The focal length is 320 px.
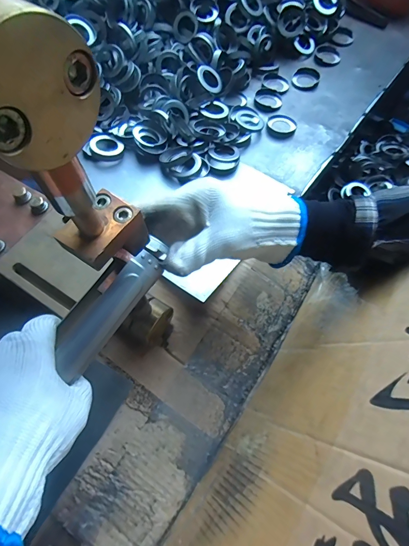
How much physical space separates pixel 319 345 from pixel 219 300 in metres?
0.13

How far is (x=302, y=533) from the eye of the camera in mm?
209

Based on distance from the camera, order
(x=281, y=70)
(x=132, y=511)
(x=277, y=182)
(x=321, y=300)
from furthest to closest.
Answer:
1. (x=281, y=70)
2. (x=277, y=182)
3. (x=321, y=300)
4. (x=132, y=511)

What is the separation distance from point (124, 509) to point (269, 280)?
0.31 m

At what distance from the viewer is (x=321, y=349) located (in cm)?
33.6

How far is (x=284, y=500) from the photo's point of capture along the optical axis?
9.43 inches

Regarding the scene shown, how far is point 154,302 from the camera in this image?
0.38 metres

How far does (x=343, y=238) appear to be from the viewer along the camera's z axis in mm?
327

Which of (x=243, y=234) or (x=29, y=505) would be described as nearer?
(x=29, y=505)

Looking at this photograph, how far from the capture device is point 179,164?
50.6cm

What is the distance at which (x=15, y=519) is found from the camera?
0.544 feet

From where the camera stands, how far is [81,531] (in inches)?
12.20

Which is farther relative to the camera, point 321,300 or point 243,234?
point 321,300

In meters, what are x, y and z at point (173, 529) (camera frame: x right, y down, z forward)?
(-0.031, 0.260, 0.325)

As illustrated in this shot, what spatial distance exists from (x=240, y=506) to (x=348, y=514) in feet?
0.36

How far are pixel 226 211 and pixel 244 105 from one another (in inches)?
15.94

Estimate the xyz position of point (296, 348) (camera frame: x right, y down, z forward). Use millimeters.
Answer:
(109, 89, 378)

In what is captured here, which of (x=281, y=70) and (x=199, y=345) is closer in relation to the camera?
(x=199, y=345)

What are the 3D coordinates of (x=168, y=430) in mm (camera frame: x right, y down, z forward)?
(-40, 176, 359)

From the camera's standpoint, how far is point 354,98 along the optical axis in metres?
0.61

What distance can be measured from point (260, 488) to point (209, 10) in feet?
2.54

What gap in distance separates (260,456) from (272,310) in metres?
0.18

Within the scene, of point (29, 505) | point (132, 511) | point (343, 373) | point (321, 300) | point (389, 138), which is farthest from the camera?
point (389, 138)
